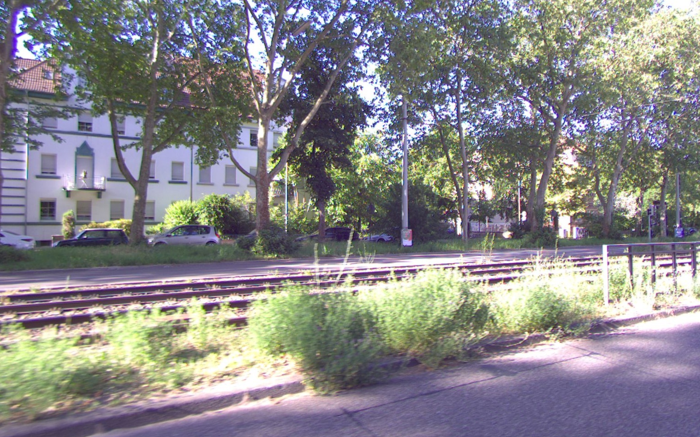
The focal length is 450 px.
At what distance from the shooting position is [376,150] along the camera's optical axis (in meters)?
44.1

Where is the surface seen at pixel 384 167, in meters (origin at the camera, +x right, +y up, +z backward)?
(3.44, 4.89, -45.16)

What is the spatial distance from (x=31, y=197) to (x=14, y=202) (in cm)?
110

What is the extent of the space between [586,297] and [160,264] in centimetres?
1389

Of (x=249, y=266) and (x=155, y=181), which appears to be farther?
(x=155, y=181)

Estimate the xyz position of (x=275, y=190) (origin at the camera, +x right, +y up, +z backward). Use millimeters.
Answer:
(-6824, 2459, -41664)

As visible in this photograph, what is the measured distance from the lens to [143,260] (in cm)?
1737

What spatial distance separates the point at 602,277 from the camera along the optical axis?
6999 mm

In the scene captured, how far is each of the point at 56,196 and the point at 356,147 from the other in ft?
81.1

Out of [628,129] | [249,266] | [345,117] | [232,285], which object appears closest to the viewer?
[232,285]

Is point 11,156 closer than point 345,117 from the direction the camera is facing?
No

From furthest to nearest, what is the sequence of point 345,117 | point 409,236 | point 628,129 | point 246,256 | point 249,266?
1. point 628,129
2. point 345,117
3. point 409,236
4. point 246,256
5. point 249,266

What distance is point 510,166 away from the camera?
36.2 meters

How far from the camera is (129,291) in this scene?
8.82 m

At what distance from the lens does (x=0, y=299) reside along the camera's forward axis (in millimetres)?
8807

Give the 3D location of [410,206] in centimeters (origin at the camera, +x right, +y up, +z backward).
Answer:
(367, 74, -2743)

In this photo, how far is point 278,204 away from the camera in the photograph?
43.3m

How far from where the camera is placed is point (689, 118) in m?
38.5

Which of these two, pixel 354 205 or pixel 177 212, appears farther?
pixel 354 205

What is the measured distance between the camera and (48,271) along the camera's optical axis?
13.7m

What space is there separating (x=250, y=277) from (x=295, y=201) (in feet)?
99.1

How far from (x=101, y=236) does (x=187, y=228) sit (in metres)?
4.30

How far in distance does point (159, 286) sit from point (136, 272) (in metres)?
3.00
